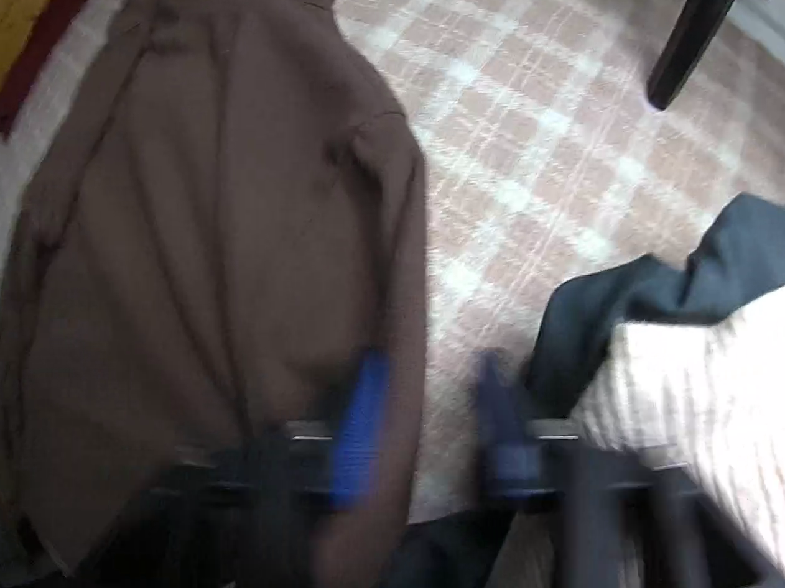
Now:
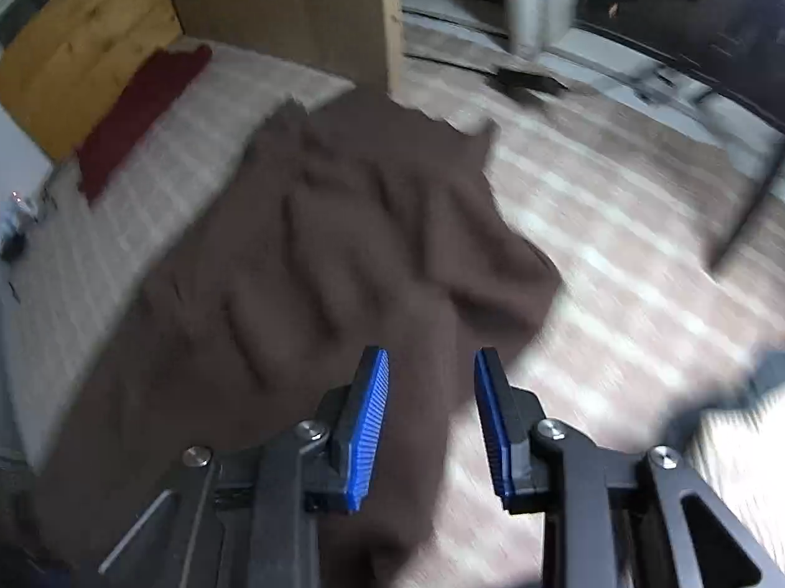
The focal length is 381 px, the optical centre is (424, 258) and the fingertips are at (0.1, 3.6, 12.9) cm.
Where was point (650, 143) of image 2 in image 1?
out of view
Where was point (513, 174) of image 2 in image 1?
out of view
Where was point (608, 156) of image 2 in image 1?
out of view
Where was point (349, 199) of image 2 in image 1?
[184, 56]
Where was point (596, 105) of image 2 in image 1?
out of view
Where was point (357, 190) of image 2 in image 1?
[191, 44]
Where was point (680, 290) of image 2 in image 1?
[604, 120]
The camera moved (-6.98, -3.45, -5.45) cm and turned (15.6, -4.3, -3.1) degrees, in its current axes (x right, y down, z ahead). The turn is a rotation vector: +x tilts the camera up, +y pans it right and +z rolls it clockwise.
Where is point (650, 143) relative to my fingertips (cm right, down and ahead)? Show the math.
Same point in image 1: out of view, so can't triangulate
Estimated depth: about 24.1 cm
Right of the camera: about 17.1 cm
Down from the camera: about -8.7 cm
From the fingertips = (right, down, depth) - fingertips = (17.1, -8.7, 24.1) - (0.1, 3.6, 12.9) = (17.0, -12.3, 11.2) cm
Between the fingers? no
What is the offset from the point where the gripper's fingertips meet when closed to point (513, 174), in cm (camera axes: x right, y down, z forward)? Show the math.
Same point in image 1: out of view, so can't triangulate
Estimated depth: about 24.8 cm
Right of the camera: about 6.0 cm
Down from the camera: about -5.6 cm
From the fingertips = (right, down, depth) - fingertips = (6.0, -5.6, 24.8) - (0.1, 3.6, 12.9) = (5.9, -9.2, 11.9) cm
Between the fingers? no
